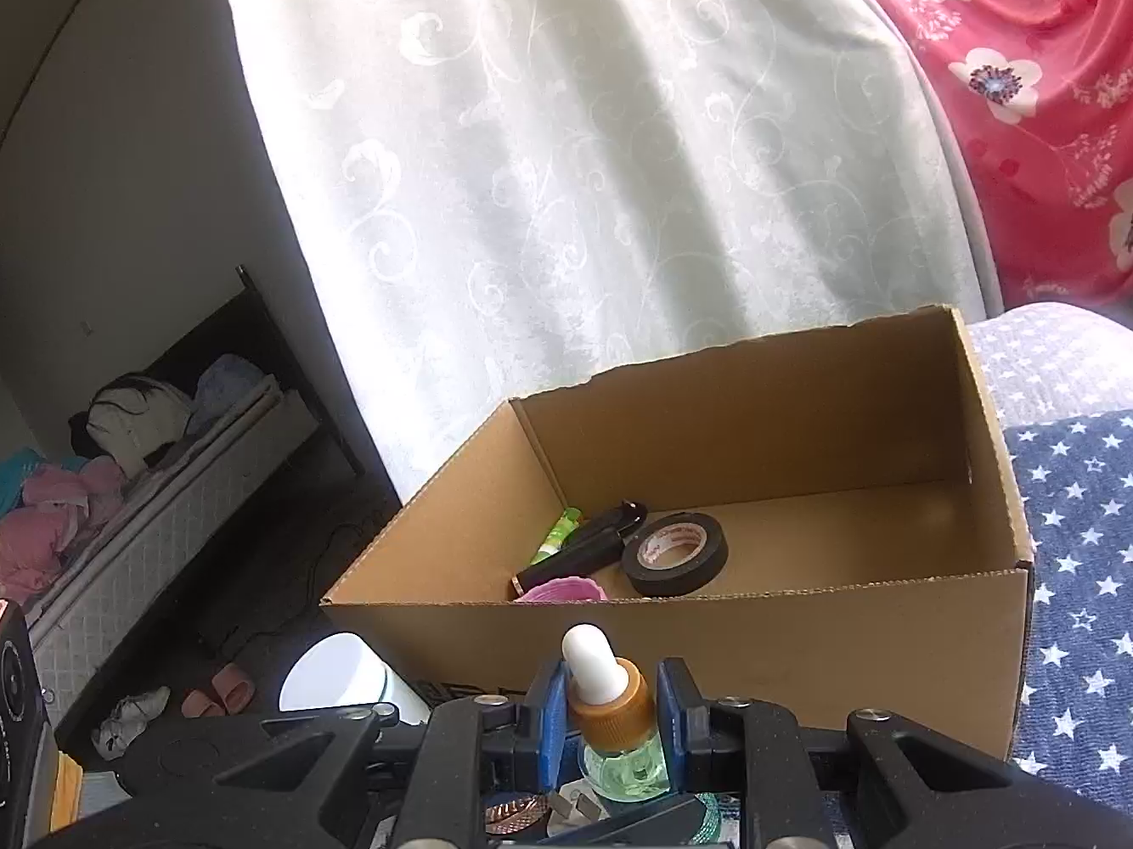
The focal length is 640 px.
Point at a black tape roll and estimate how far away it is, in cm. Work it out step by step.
Pixel: (677, 552)
Edge pixels: (625, 572), (725, 539)
Span in pixels = √((725 − 625)² + (572 − 539)²) = 105 px
Actual span ≈ 6.0 cm
Distance from the camera = focal length × actual span ÷ span in pixels = 640 × 6.0 ÷ 105 = 36.6 cm
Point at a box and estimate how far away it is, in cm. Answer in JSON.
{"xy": [847, 457], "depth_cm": 35.1}
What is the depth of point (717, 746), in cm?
9.4
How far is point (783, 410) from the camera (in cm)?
35.0
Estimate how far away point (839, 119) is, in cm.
81.5
